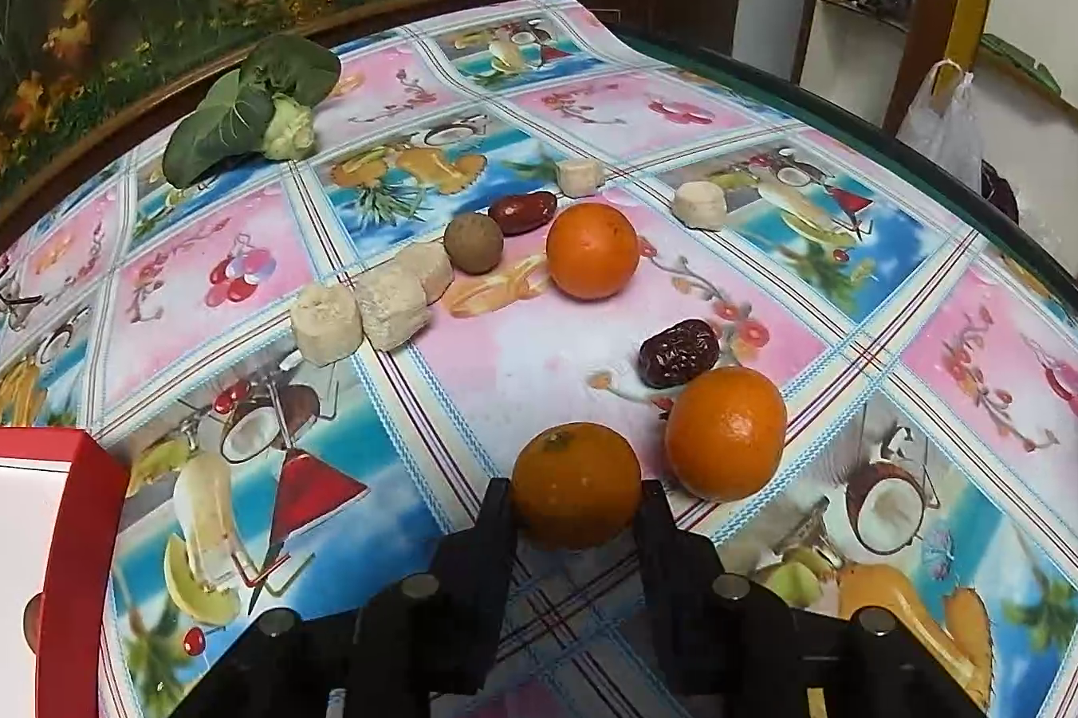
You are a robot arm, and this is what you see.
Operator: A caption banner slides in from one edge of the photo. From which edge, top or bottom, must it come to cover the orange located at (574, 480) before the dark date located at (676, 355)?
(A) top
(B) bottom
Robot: (B) bottom
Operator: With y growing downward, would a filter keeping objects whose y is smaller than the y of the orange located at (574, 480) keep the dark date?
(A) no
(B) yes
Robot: (B) yes
